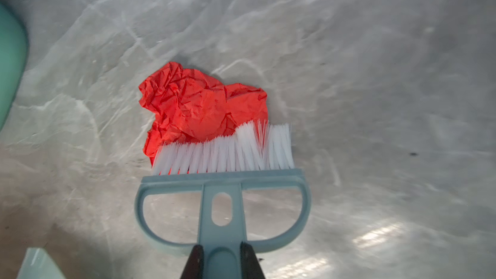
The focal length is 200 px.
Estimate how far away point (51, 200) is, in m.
0.248
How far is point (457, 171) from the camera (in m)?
0.121
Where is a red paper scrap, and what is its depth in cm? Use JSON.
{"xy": [200, 109], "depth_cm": 17.0}
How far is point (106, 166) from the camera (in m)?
0.218
